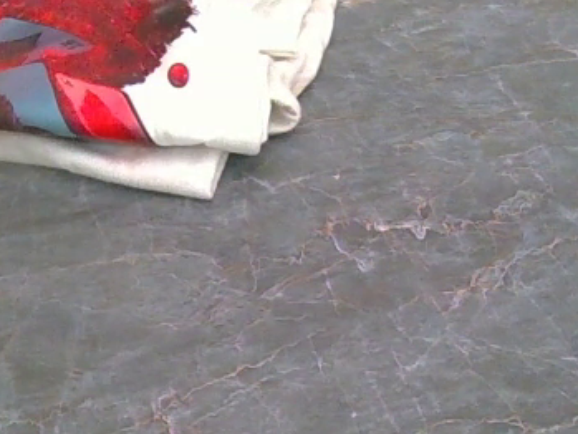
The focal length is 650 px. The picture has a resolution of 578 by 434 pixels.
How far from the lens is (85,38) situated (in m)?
0.274

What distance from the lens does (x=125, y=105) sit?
24.4cm

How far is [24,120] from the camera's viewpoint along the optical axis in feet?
0.801

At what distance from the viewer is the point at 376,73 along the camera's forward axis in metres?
0.304

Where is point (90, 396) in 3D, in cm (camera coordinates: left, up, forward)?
(6.0, -5.4, 19.1)

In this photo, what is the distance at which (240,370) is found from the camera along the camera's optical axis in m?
0.194

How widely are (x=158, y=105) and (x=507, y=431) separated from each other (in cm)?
16.3

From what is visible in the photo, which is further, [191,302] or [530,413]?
[191,302]

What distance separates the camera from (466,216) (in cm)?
23.6

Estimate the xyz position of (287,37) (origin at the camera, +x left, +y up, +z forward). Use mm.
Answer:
(1, 76, 288)

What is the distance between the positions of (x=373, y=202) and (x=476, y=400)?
0.086 m

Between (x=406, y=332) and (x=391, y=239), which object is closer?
(x=406, y=332)

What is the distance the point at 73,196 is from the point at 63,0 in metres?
0.097

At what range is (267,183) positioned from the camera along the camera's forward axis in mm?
254

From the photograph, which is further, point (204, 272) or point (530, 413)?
point (204, 272)

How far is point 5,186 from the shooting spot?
0.261 meters

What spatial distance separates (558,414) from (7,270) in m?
0.187

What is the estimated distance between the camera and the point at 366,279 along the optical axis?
0.713 ft

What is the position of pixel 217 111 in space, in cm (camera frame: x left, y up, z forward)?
(2.6, 3.8, 24.6)

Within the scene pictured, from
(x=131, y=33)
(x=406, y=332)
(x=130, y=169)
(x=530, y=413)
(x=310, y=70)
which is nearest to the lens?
(x=530, y=413)

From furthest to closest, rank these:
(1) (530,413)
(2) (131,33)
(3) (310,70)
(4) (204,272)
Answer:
(3) (310,70) → (2) (131,33) → (4) (204,272) → (1) (530,413)

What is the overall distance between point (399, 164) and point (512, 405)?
0.353 ft

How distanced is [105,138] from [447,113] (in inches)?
5.51
